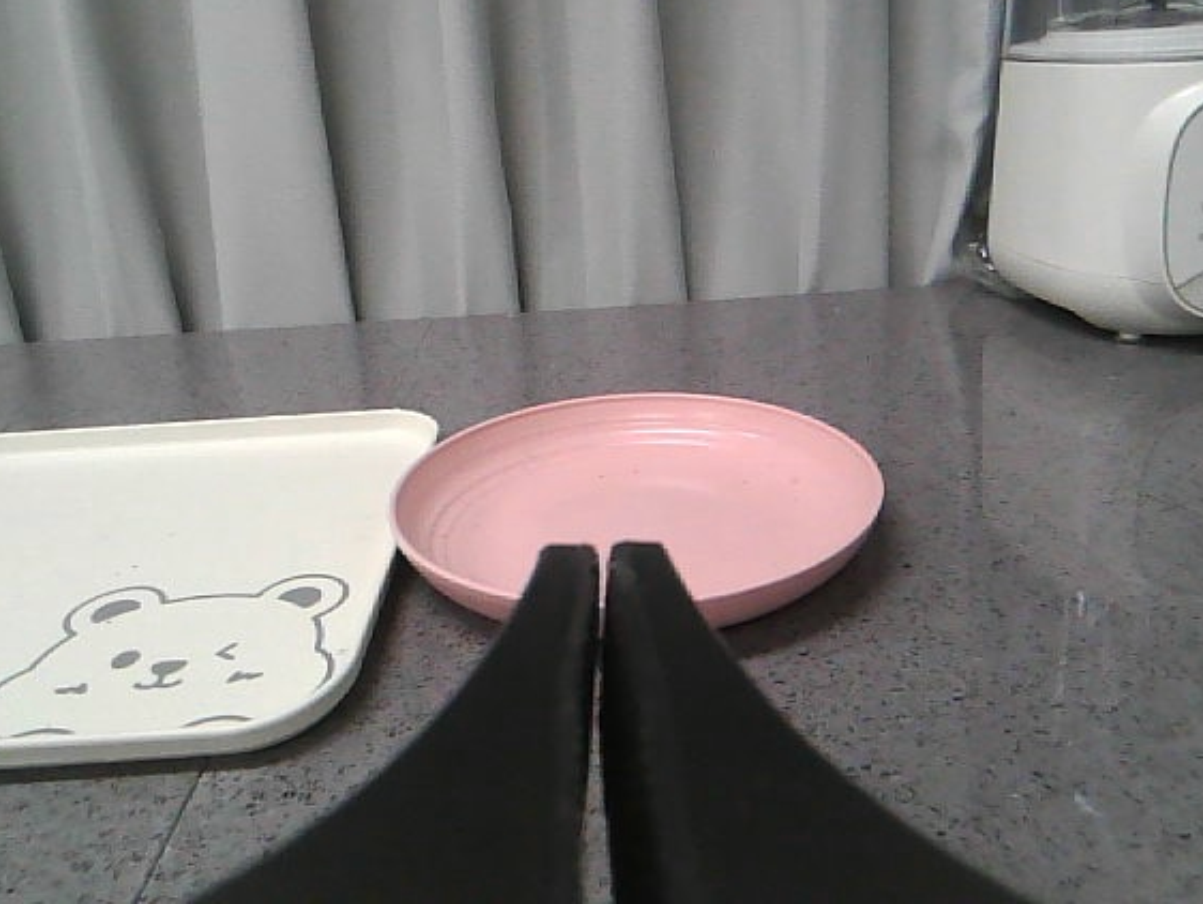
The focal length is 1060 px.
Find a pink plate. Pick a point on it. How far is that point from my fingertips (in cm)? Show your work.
Where the fingertips would meet: at (602, 623), depth ≈ 12.0 cm
Pink plate: at (638, 487), depth ≈ 47.2 cm
Ahead = object depth − fingertip depth = 47.2 − 12.0 = 35.2 cm
Right of the fingertips ≈ 1.6 cm
Down from the fingertips ≈ 2.8 cm
Distance = √(ahead² + right² + down²) = √(35.2² + 1.6² + 2.8²) = 35.3 cm
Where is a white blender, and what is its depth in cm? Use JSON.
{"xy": [1152, 176], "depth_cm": 58.4}
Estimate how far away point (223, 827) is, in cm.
29.4
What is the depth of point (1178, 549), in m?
0.408
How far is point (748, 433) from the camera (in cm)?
49.4
